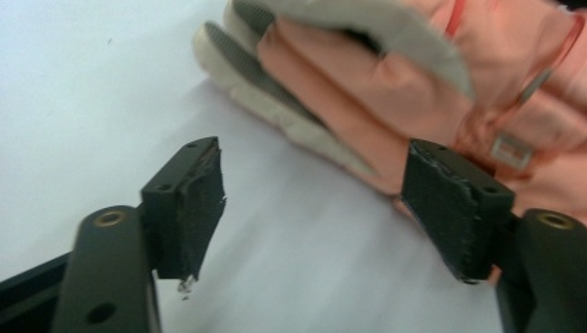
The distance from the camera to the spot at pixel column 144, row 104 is 181 mm.
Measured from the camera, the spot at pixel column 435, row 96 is 135 mm away.
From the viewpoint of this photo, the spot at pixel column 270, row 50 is 166 mm away.
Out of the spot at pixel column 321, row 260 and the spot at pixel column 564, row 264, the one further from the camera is the spot at pixel column 321, row 260.
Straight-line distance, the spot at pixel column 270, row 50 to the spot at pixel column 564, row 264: 151 mm.
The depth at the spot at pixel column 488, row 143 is 132 mm.
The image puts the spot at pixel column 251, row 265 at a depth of 149 mm.
